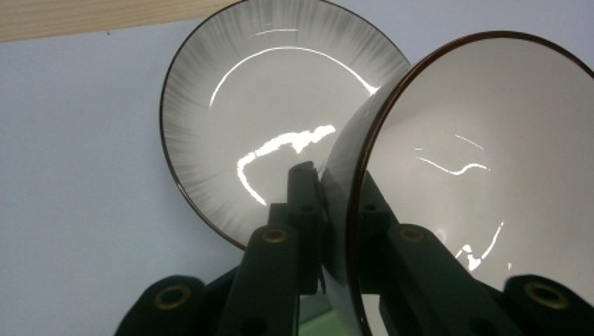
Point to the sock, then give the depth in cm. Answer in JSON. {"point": null, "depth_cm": null}
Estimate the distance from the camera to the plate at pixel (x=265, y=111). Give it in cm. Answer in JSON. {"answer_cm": 20.8}
